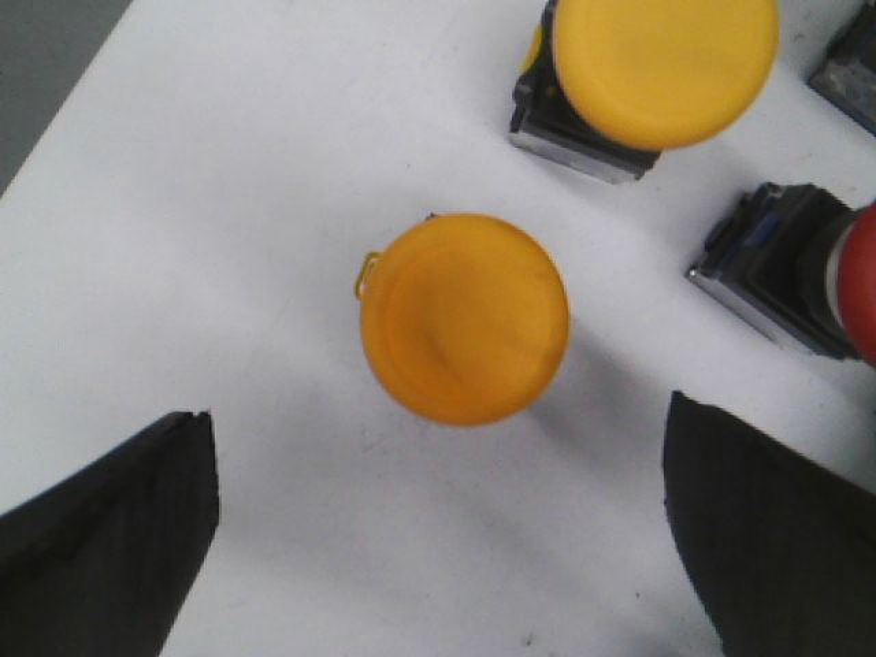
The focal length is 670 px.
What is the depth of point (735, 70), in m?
0.116
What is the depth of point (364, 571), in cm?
19.9
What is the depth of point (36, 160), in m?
0.191
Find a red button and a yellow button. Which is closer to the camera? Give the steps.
Red button: pixel (806, 274), depth ≈ 14.1 cm
Yellow button: pixel (464, 318), depth ≈ 11.9 cm
Compare the depths: 11.9 < 14.1
Closer: yellow button
